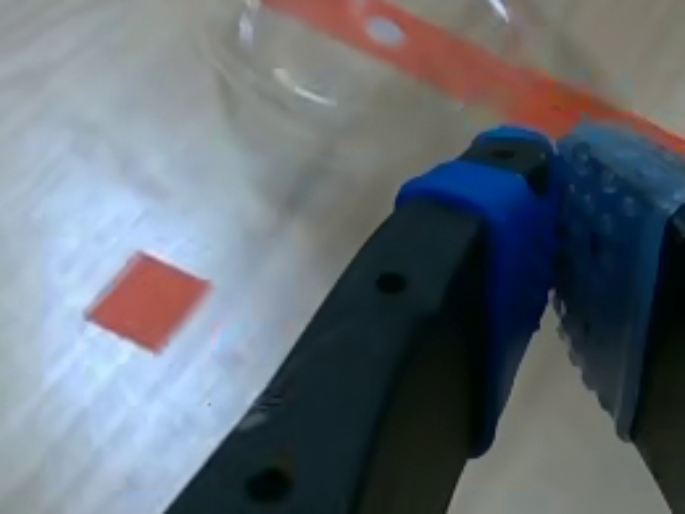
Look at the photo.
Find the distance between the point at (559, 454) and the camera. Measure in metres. 0.212 m.
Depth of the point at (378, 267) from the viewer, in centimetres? 9.8 cm.
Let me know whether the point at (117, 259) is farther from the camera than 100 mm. Yep.
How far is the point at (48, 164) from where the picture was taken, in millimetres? 256 mm.
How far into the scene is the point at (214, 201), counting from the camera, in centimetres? 25.0 cm.
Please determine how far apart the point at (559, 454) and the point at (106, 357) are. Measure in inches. 3.8 in.
